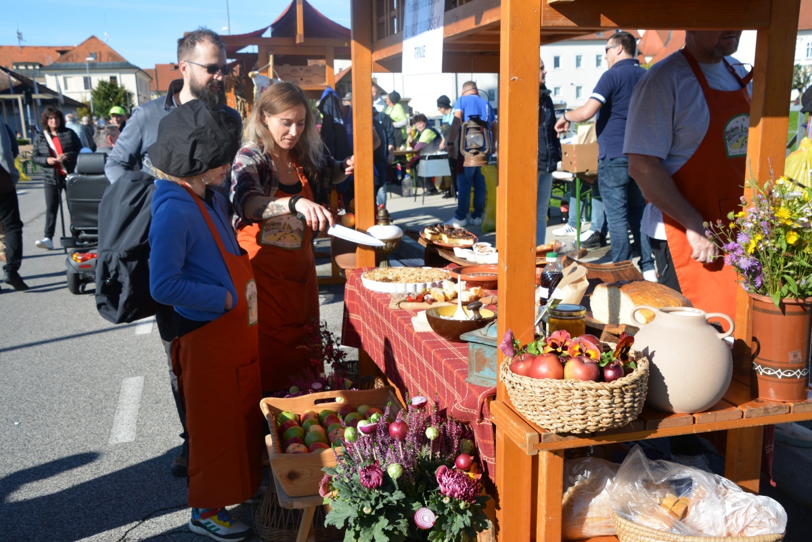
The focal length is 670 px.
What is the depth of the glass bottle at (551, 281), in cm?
279.5
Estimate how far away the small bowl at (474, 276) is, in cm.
334.2
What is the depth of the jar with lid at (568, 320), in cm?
220.3
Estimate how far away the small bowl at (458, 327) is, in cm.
251.4
